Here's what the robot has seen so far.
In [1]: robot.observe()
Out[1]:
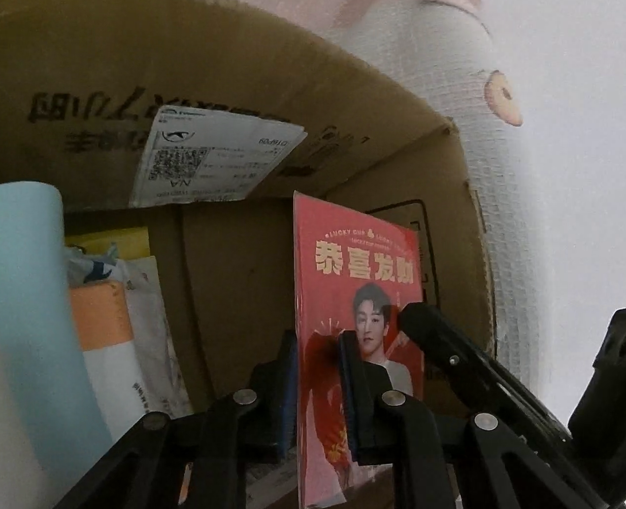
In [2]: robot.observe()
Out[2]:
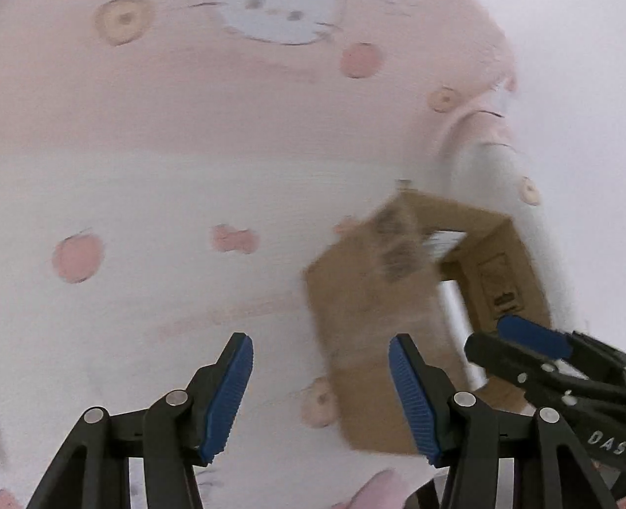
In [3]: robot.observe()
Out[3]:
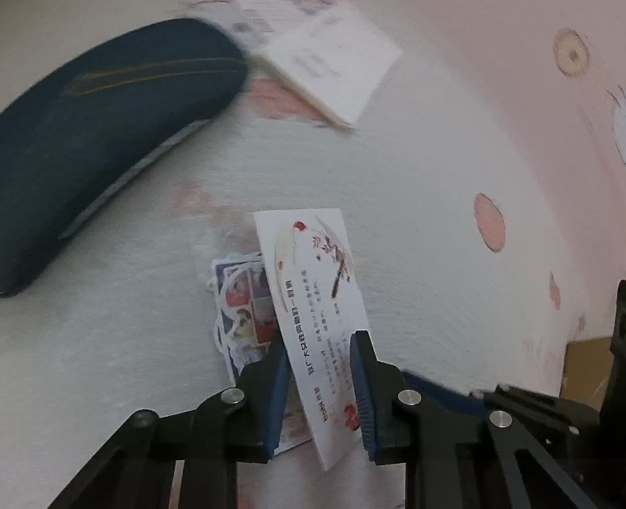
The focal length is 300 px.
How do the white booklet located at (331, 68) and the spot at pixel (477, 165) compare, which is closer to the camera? The white booklet located at (331, 68).
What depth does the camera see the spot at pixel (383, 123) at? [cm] 19.3cm.
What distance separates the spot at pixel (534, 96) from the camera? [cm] 25.4cm.
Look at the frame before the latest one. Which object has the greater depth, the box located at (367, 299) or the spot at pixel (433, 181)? The spot at pixel (433, 181).
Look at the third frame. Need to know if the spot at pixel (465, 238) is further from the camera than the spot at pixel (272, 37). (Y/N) Y.
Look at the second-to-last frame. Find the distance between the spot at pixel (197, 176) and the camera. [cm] 36.0cm.
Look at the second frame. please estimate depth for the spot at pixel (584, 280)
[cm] 41.5cm.
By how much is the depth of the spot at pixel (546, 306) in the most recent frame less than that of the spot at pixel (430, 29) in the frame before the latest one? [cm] 7.8cm.
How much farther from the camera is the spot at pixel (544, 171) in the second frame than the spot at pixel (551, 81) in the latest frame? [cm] 23.2cm.
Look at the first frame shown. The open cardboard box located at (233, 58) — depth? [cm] 8.2cm.
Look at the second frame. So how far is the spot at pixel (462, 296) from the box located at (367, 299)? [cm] 26.8cm.
